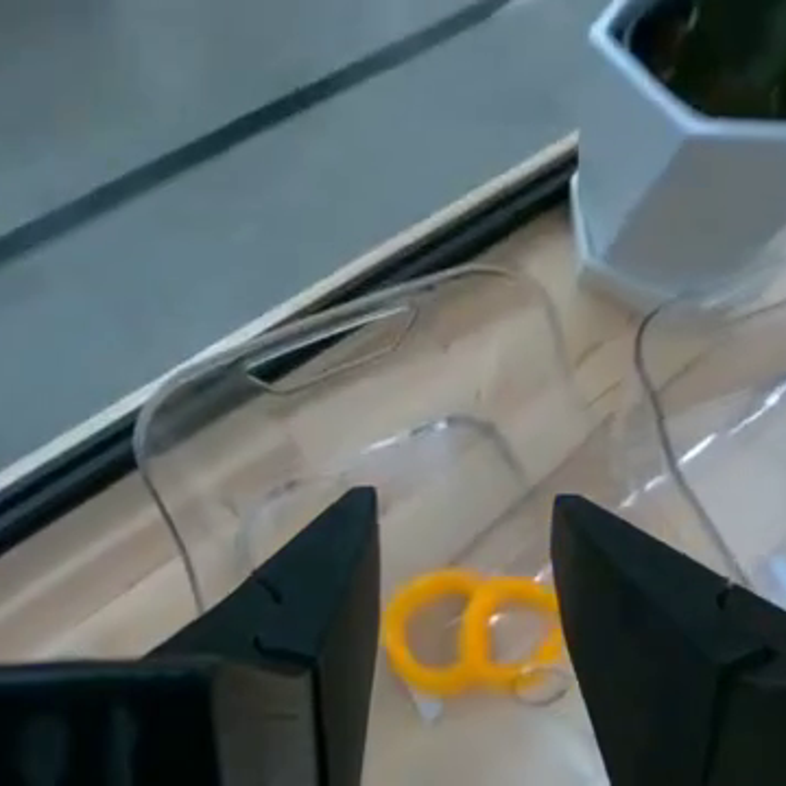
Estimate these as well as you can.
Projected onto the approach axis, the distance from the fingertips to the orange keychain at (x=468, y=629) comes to 0.16 m.
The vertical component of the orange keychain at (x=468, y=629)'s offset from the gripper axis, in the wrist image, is 0.15 m down.
